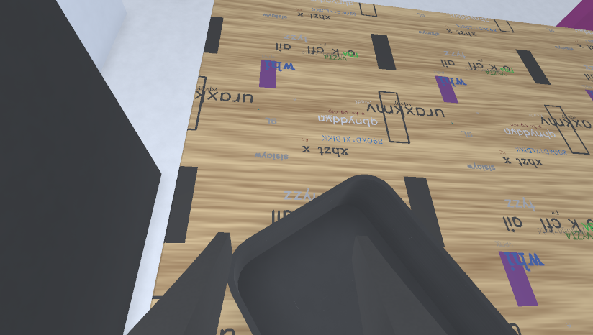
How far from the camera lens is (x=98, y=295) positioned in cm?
73.4

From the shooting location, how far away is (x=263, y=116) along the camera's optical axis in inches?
14.92

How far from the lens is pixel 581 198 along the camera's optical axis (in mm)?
385

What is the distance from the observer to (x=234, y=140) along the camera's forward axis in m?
0.35

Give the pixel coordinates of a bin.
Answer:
[318,273]

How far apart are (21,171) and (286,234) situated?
0.51 metres

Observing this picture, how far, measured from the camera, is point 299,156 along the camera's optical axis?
0.36m

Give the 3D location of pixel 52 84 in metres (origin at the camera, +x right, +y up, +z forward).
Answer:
(-0.475, 0.162, 0.540)

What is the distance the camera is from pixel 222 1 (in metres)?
0.49

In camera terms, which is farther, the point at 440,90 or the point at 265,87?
the point at 440,90

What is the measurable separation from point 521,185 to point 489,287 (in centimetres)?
16.0

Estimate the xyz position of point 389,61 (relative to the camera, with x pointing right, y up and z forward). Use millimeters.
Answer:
(156, 178, 472)

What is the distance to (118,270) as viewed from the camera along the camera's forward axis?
83.2 centimetres

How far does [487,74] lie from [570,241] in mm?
290

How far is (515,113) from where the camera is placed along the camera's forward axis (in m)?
0.45

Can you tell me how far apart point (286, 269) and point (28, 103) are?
54.6cm

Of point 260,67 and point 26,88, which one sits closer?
point 260,67
